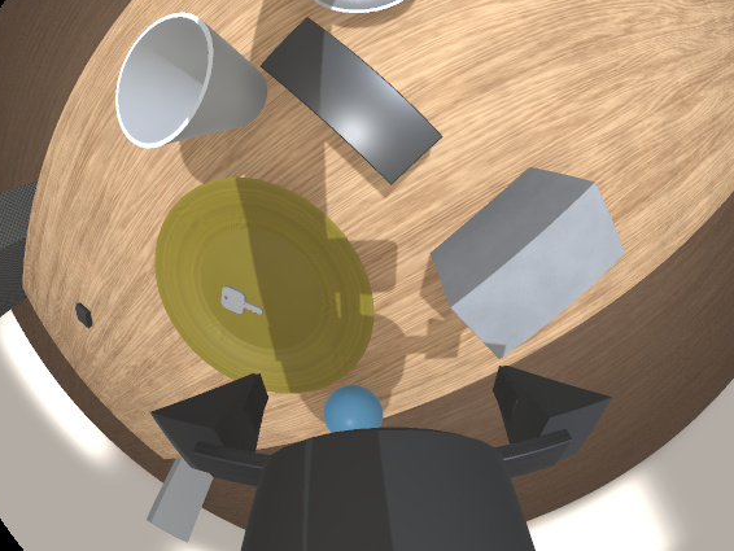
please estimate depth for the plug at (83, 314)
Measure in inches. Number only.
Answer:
12.3
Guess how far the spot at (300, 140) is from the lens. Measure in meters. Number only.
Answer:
0.210
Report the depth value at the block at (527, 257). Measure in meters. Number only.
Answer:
0.144
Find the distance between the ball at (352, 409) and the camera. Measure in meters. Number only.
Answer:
0.269
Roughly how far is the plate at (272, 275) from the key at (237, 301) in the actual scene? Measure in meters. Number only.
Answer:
0.052
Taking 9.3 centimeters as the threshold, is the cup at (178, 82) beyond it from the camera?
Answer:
Yes.
